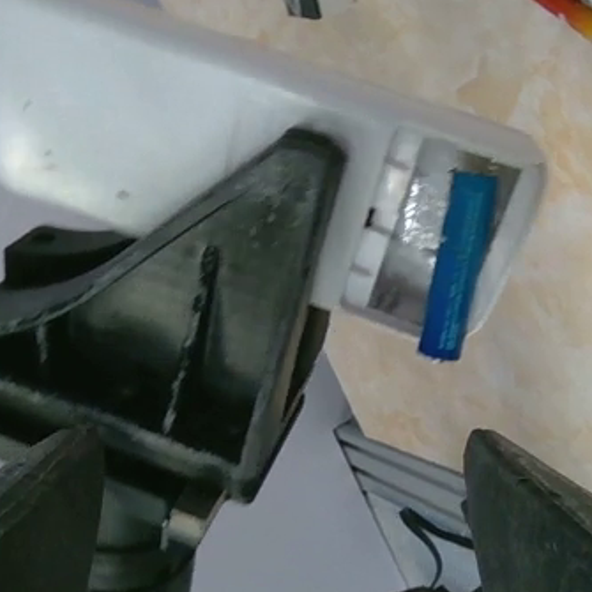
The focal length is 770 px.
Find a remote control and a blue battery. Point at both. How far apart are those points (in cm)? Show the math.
Remote control: at (168, 112), depth ≈ 17.2 cm
Blue battery: at (456, 260), depth ≈ 16.7 cm
Gap in the image plane ≈ 7.2 cm
Depth gap = 17.2 − 16.7 = 0.5 cm
Straight-line distance = √(gap in the image plane² + depth gap²) = √(7.2² + 0.5²) = 7.2 cm
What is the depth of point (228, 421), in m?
0.190
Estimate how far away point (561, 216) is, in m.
0.332
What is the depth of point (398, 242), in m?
0.175
